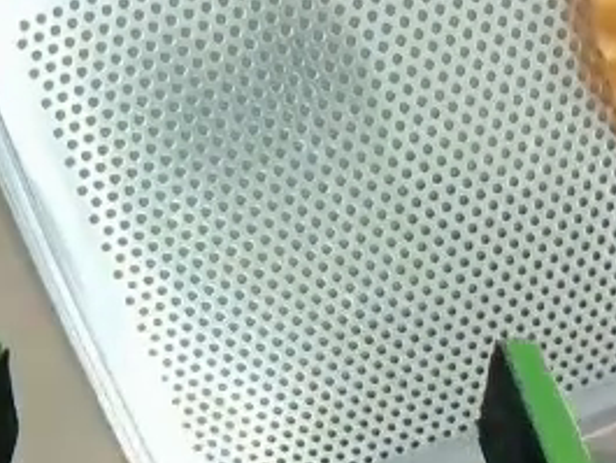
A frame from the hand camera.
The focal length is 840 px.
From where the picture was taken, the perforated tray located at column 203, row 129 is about 35.7 centimetres away.
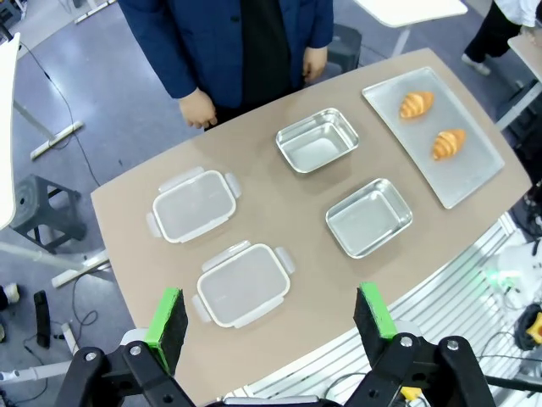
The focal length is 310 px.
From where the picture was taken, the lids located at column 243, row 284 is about 66.2 centimetres away.
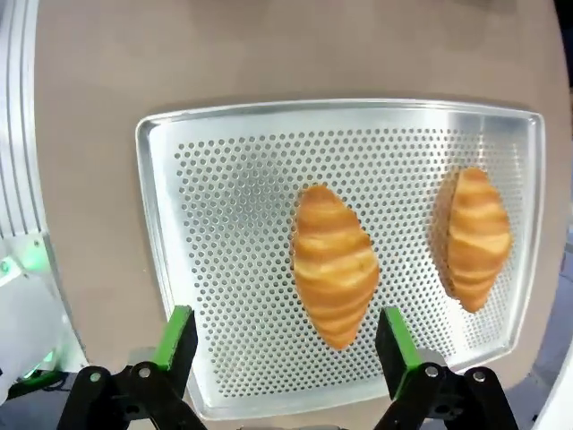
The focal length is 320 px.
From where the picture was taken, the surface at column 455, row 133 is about 26.9 centimetres away.
